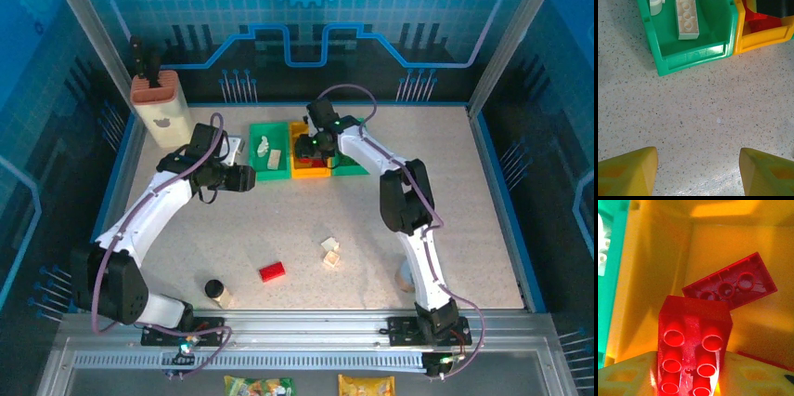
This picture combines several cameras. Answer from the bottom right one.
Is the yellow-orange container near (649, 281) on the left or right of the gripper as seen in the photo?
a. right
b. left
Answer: b. left
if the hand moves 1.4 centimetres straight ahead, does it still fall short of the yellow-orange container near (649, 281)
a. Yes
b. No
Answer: a. Yes
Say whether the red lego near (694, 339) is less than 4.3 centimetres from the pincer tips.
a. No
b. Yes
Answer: b. Yes
